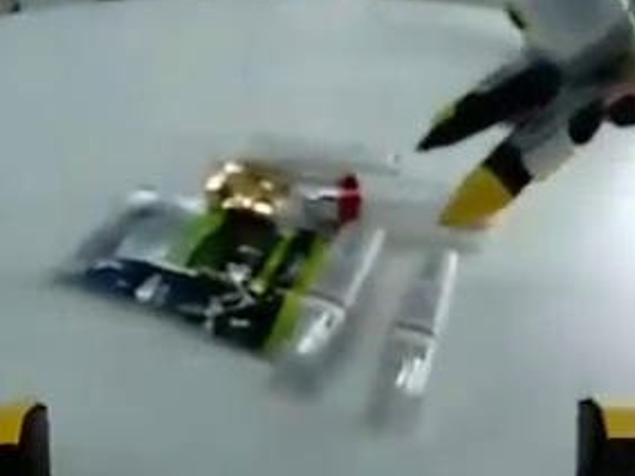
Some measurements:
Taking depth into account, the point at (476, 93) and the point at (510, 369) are 198 mm apart.
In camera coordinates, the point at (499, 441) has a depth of 231 mm.
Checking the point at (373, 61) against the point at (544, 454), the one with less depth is the point at (544, 454).
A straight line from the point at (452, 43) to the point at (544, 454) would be 830 mm long.
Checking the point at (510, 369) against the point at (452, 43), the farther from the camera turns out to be the point at (452, 43).
